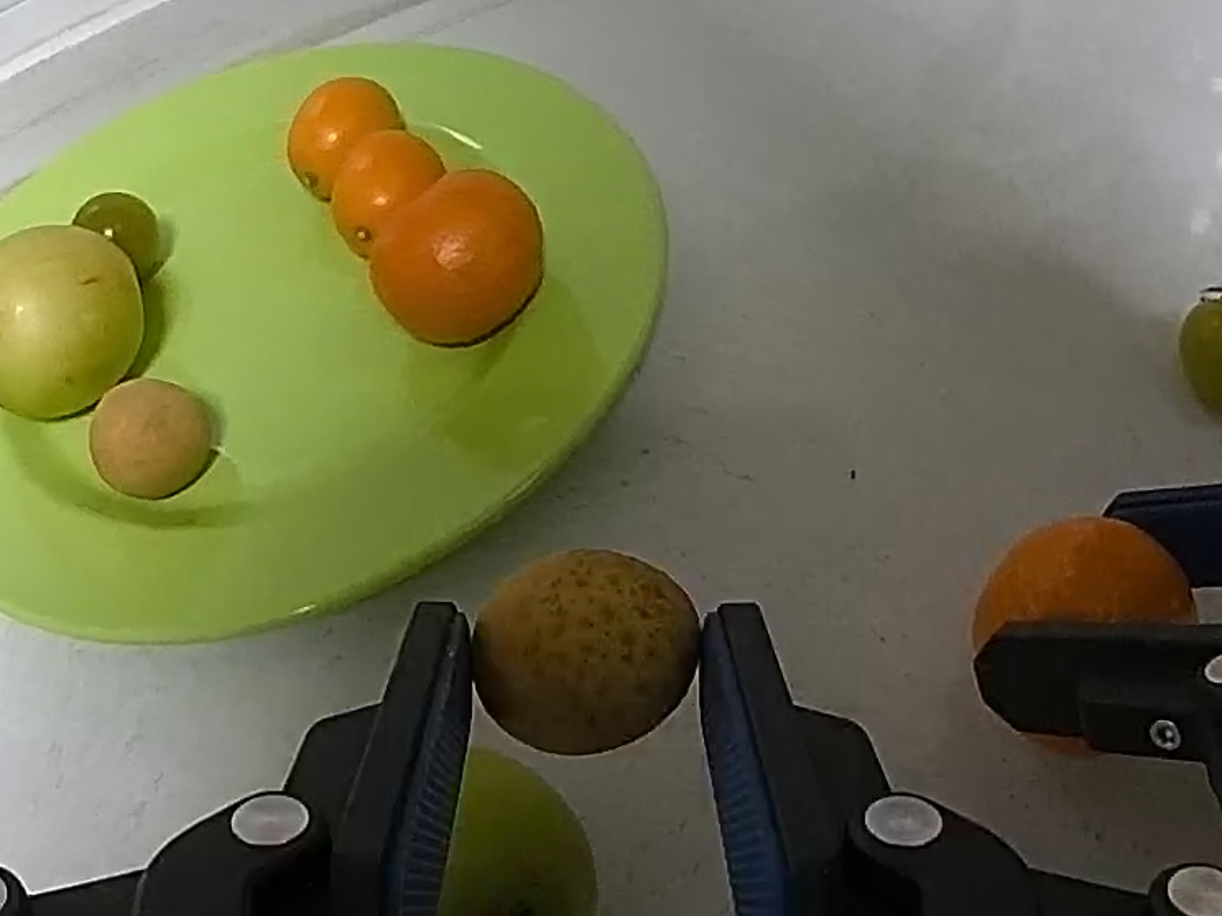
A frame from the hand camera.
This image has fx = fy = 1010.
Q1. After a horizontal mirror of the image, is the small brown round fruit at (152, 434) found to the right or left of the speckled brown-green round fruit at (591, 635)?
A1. right

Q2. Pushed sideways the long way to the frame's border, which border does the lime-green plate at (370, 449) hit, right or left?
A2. right

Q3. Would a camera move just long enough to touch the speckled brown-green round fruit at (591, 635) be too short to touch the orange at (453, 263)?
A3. yes

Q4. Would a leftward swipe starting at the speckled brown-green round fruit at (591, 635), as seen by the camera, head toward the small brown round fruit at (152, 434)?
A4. yes

